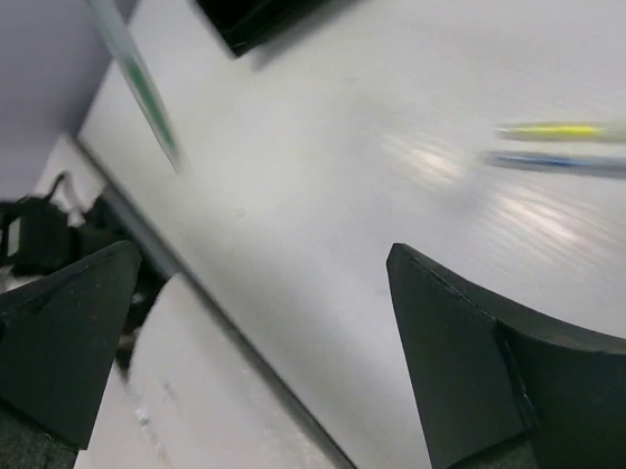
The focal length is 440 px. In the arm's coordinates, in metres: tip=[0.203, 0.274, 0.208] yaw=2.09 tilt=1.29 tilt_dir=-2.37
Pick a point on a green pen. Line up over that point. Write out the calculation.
Green pen: pixel (112, 27)
Where the gripper would land: (461, 297)
Error right in the image ~ -0.038 m
Error up in the image ~ 0.086 m
Image right, in the arm's axes = (cos(yaw), sin(yaw)) = (cos(2.09), sin(2.09)) = (-0.496, 0.868)
Image up, in the arm's axes = (-sin(yaw), cos(yaw)) = (-0.868, -0.496)
Move = error right * image right + error up * image up = -0.038 * (-0.496, 0.868) + 0.086 * (-0.868, -0.496) = (-0.056, -0.076) m
New position = tip + move = (0.203, 0.274) + (-0.056, -0.076) = (0.147, 0.198) m
Distance to move = sqrt((-0.056)**2 + (-0.076)**2) = 0.094 m
Lined up already (within 0.02 m)? 0.094 >= 0.02, so no
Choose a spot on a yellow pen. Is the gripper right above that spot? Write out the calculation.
Yellow pen: pixel (530, 130)
Where the gripper would land: (461, 297)
Error right in the image ~ 0.057 m
Error up in the image ~ 0.099 m
Image right, in the arm's axes = (cos(yaw), sin(yaw)) = (cos(2.09), sin(2.09)) = (-0.496, 0.868)
Image up, in the arm's axes = (-sin(yaw), cos(yaw)) = (-0.868, -0.496)
Move = error right * image right + error up * image up = 0.057 * (-0.496, 0.868) + 0.099 * (-0.868, -0.496) = (-0.114, 0.000) m
New position = tip + move = (0.203, 0.274) + (-0.114, 0.000) = (0.089, 0.274) m
Distance to move = sqrt((-0.114)**2 + 0.000**2) = 0.114 m
Lined up (within 0.02 m)? 0.114 >= 0.02, so no
